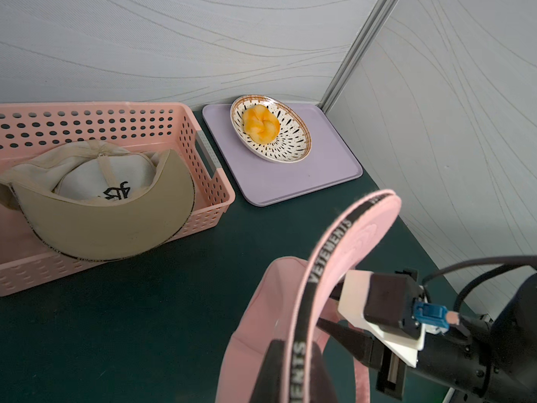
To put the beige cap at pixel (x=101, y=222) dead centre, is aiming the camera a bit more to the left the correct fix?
yes
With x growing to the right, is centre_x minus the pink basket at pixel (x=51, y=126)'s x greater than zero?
yes
